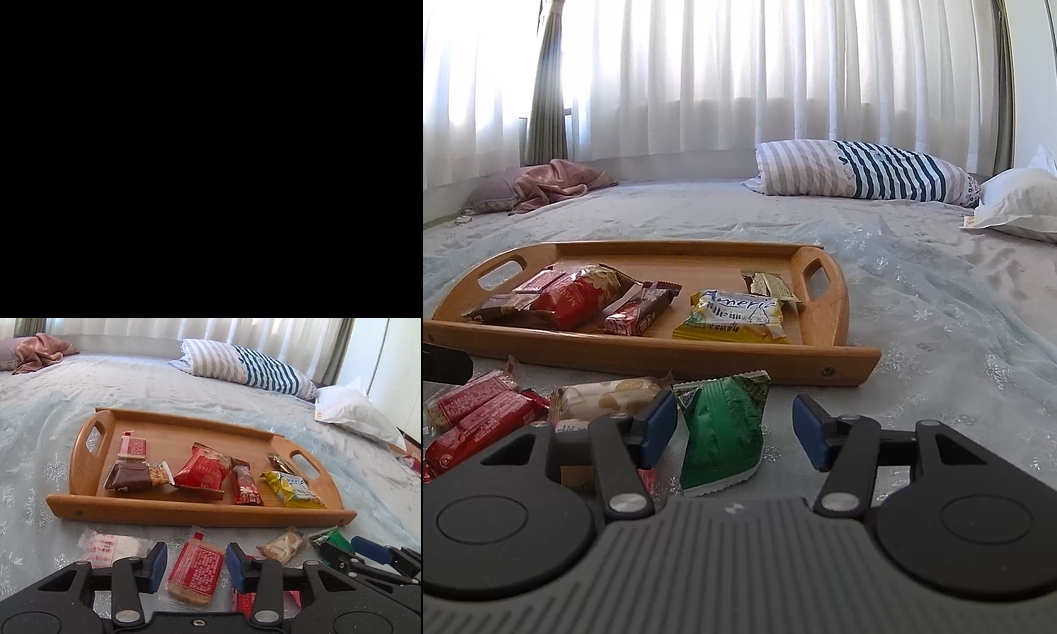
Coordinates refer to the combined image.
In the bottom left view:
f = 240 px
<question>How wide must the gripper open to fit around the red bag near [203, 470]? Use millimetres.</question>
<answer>45</answer>
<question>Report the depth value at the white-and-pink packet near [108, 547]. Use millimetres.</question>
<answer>166</answer>
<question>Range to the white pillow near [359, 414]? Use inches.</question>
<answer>34.3</answer>
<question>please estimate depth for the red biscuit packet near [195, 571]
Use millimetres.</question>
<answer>173</answer>
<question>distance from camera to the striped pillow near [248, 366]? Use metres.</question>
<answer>1.173</answer>
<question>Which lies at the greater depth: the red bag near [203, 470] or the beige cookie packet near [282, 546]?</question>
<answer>red bag</answer>
